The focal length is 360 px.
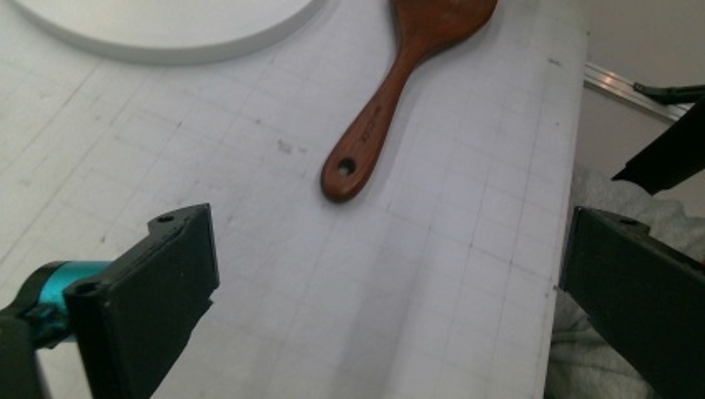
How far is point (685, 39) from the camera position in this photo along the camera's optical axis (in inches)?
32.84

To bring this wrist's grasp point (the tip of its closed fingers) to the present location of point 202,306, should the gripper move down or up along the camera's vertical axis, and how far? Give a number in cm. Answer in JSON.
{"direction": "down", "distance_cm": 1.8}

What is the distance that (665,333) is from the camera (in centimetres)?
6.9

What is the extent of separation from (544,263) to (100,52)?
0.877ft

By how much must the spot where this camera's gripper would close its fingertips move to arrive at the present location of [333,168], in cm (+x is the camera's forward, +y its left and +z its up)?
(6.8, 1.9, 2.3)

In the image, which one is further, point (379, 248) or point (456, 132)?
point (456, 132)

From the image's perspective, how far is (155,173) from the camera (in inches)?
7.05

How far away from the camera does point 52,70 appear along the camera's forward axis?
0.624ft

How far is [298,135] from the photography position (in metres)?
0.199

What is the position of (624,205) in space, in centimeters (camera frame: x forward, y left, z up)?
(30.7, -23.3, -0.5)

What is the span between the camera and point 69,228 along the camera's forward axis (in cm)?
16.4

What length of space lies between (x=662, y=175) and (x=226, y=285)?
1.592ft

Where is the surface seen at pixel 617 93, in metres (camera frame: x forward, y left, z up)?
(0.947, -0.701, 0.280)

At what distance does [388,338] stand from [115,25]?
21.6cm

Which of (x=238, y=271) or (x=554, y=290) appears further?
(x=554, y=290)

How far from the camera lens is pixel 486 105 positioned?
22.7 cm

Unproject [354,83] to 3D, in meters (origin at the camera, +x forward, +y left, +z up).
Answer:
(0.217, -0.001, 0.070)

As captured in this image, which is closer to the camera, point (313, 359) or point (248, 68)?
point (313, 359)

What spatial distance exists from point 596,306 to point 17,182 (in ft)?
0.764

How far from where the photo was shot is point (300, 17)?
0.723 feet

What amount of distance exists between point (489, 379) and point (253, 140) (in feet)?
0.549

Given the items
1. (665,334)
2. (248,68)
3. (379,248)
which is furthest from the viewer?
(248,68)

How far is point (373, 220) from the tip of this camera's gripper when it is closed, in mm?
74

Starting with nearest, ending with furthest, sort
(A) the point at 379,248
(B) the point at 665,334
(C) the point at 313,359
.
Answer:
(B) the point at 665,334, (C) the point at 313,359, (A) the point at 379,248

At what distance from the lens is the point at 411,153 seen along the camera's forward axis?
0.206m

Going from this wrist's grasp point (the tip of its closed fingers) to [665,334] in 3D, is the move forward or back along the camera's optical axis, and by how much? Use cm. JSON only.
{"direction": "back", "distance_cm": 4.5}
